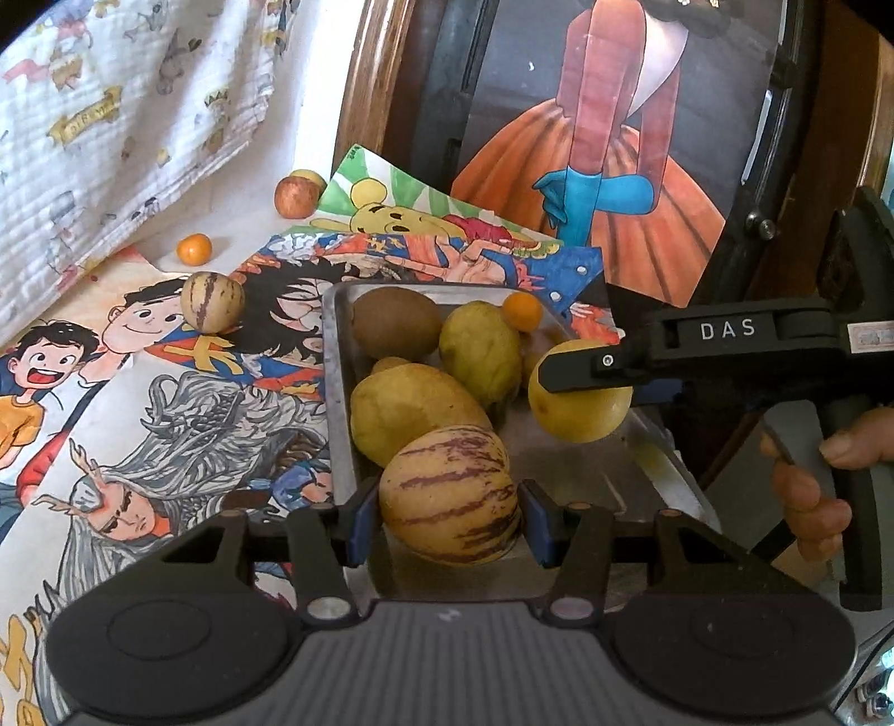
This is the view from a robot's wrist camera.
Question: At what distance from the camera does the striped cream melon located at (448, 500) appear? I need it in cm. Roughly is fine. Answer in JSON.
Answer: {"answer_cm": 12}

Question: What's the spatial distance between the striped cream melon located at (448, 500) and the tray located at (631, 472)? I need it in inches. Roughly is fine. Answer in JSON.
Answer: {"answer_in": 7}

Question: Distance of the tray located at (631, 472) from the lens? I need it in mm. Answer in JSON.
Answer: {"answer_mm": 240}

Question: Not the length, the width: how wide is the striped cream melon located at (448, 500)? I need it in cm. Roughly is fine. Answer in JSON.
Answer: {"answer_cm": 4}

